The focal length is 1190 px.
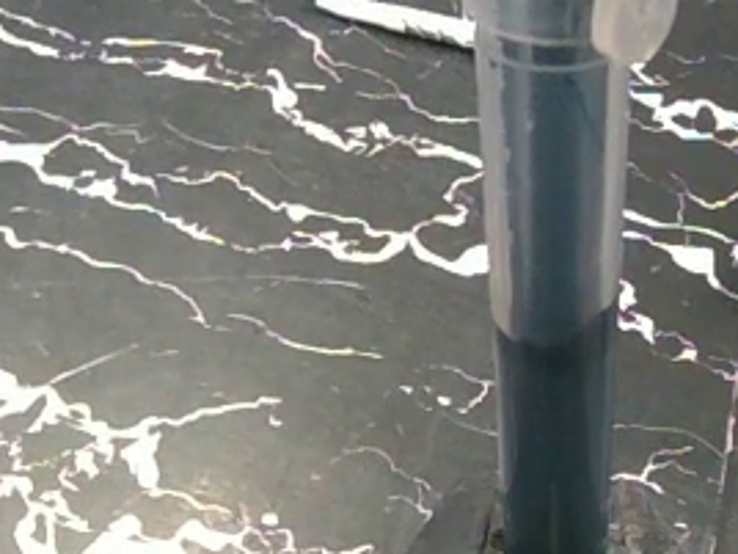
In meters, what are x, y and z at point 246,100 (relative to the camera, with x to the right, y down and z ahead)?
(-0.045, -0.068, 0.486)

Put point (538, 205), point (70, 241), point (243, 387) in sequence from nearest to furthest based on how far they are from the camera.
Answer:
1. point (538, 205)
2. point (243, 387)
3. point (70, 241)

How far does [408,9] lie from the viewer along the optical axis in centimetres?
52.5

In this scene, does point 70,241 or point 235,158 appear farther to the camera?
point 235,158

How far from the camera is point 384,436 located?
0.406 m

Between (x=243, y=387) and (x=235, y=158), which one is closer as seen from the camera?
(x=243, y=387)

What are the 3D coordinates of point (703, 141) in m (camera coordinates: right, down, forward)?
(0.144, -0.058, 0.500)

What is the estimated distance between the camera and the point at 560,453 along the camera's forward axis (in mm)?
96

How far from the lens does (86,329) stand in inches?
16.50

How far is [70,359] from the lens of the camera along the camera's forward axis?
1.353 feet

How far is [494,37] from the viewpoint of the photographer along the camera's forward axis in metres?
0.077

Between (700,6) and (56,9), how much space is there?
0.280 meters

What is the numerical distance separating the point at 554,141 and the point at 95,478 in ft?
1.090

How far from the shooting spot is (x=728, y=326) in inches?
17.58

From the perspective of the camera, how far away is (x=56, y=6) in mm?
503

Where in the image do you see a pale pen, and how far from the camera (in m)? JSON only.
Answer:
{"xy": [397, 15], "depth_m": 0.518}

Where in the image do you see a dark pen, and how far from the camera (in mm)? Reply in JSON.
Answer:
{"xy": [554, 343], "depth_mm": 89}
